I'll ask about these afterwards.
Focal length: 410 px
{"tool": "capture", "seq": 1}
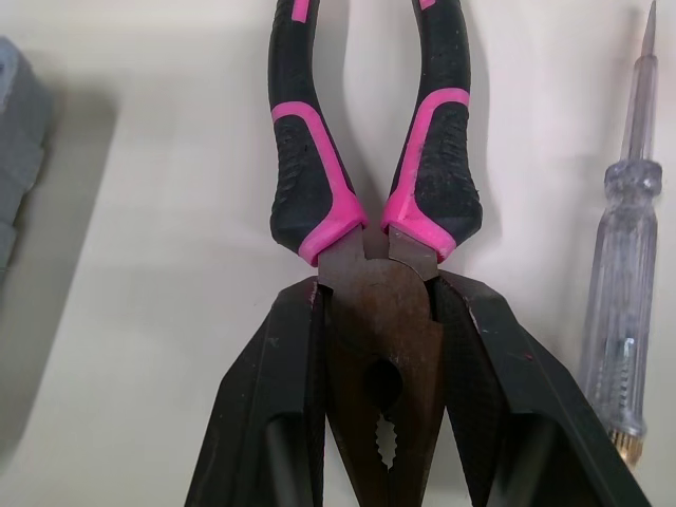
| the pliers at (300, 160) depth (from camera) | 9.8 cm. |
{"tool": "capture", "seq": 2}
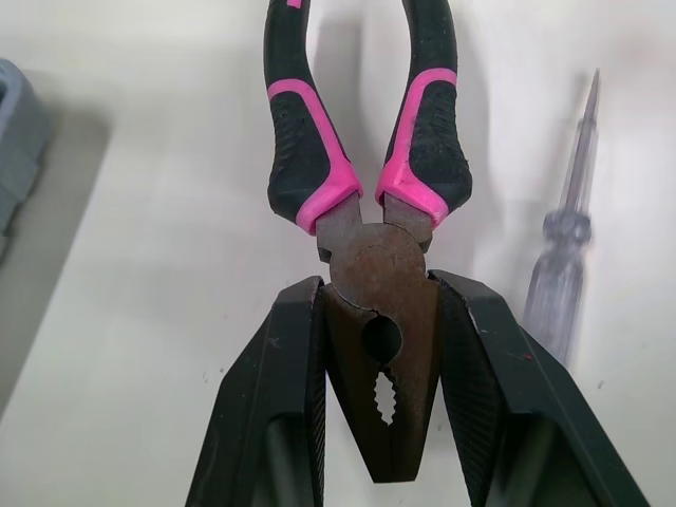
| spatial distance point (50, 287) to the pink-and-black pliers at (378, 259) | 9.6 cm. |
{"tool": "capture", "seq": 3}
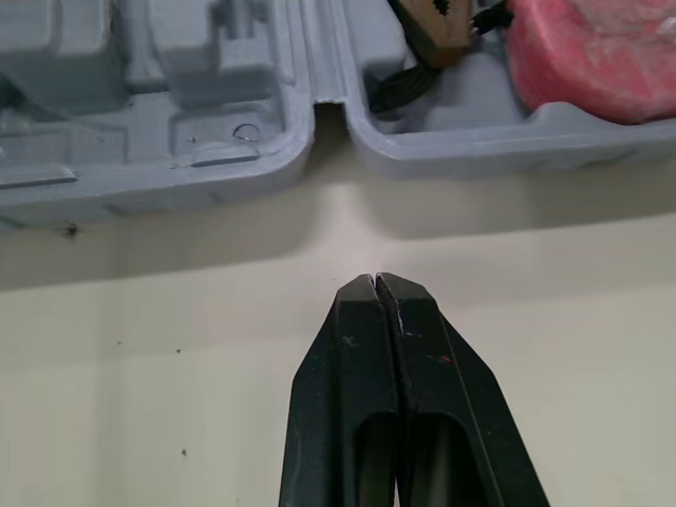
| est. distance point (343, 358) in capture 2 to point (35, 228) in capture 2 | 10.5 cm. |
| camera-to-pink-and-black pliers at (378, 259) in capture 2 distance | 8.9 cm. |
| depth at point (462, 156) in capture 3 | 10.1 cm. |
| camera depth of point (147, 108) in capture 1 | 12.6 cm. |
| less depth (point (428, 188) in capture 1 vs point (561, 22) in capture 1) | Point (428, 188) in capture 1. |
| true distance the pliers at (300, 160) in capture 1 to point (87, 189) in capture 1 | 6.9 cm. |
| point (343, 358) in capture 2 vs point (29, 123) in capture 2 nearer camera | Point (343, 358) in capture 2. |
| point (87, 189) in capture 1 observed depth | 12.1 cm. |
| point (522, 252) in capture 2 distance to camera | 11.5 cm. |
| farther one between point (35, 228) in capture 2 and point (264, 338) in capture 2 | Point (35, 228) in capture 2. |
